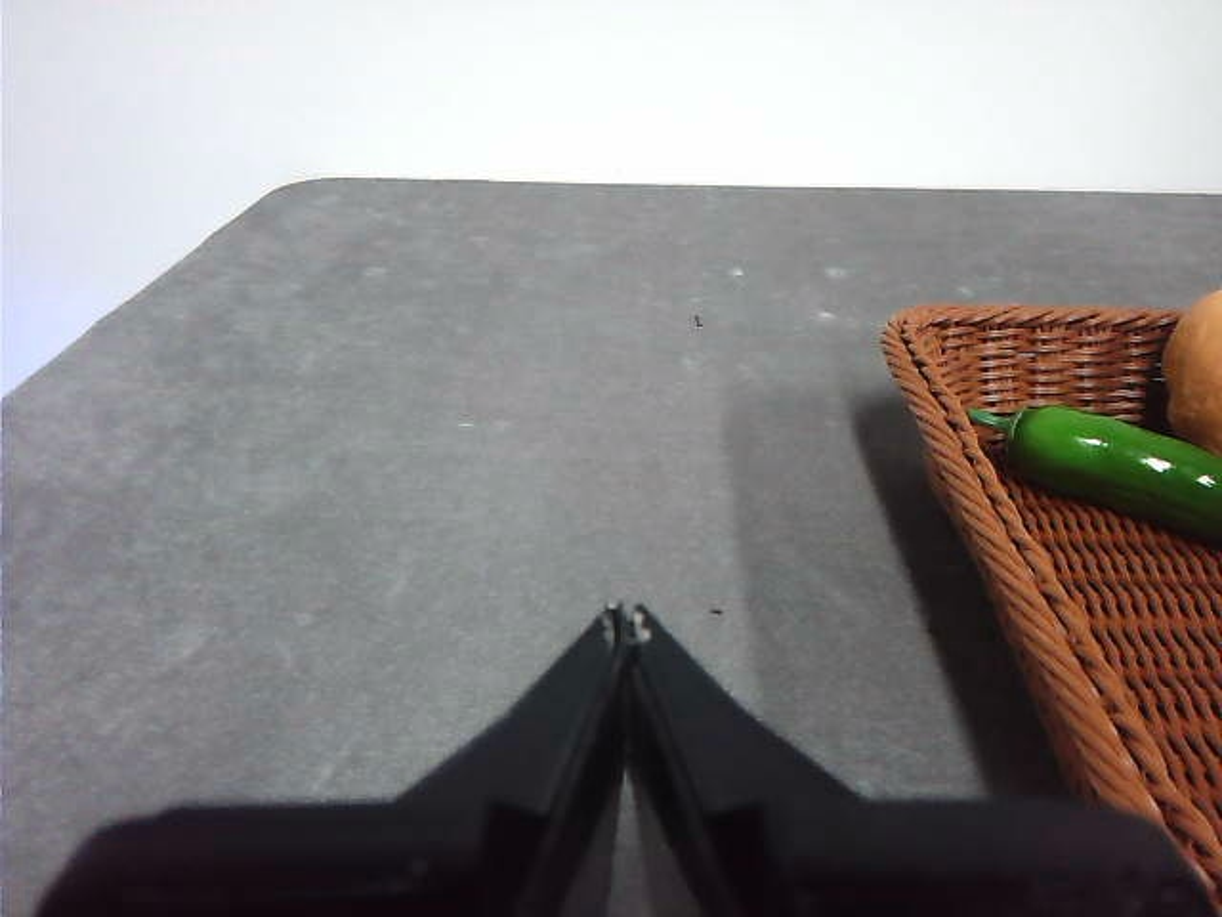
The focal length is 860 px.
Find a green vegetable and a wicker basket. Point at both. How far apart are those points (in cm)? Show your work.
Green vegetable: pixel (1100, 459), depth ≈ 31.5 cm
Wicker basket: pixel (1110, 602), depth ≈ 28.8 cm
Offset across the image ≈ 4.9 cm
Depth offset = 31.5 − 28.8 = 2.7 cm
Straight-line distance = √(offset across the image² + depth offset²) = √(4.9² + 2.7²) = 5.6 cm
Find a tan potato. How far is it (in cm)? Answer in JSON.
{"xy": [1194, 348], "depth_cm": 33.5}
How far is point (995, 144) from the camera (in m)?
0.710
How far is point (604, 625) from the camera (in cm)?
12.2
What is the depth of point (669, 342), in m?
0.478
